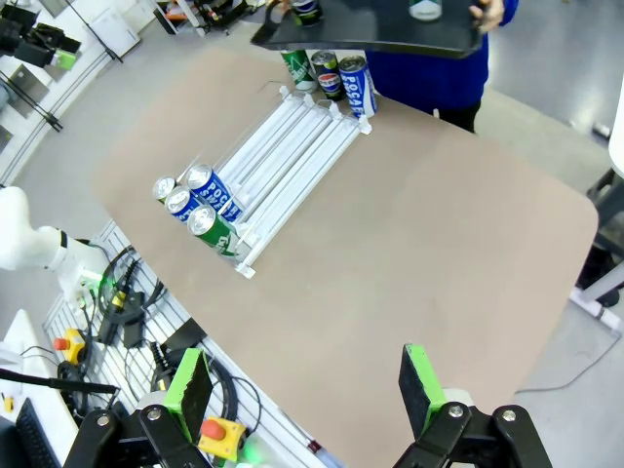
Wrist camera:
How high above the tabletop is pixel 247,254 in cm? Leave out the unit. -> 1.6
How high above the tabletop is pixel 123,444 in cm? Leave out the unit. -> 46.7
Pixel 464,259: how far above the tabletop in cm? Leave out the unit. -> 0.0
